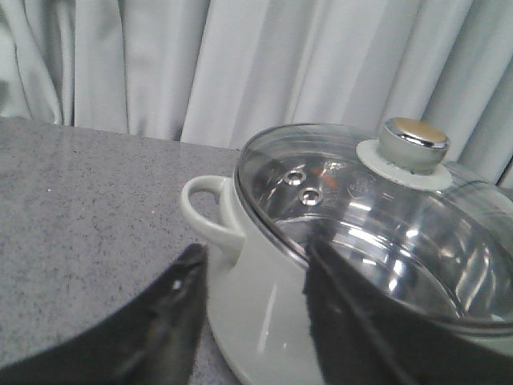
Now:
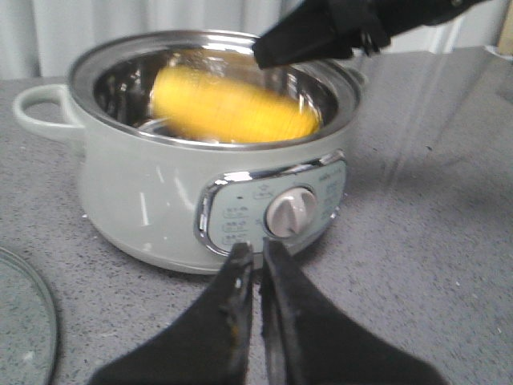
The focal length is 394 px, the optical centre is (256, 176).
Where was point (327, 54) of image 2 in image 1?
moved
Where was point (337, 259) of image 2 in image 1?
out of view
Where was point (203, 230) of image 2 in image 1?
out of view
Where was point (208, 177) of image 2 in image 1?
hidden
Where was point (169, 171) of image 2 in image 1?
hidden
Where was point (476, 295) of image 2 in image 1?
out of view
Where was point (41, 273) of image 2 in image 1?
hidden
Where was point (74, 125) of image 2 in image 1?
[235, 231]
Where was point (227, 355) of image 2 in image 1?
on the gripper
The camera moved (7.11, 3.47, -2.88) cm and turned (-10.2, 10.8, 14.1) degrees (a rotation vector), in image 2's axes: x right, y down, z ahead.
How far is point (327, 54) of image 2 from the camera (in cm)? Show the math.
In image 1: it moved, so can't triangulate
Depth ≈ 30.1 cm
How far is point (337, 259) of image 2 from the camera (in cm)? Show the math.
In image 1: out of view, so can't triangulate
Depth ≈ 37.6 cm
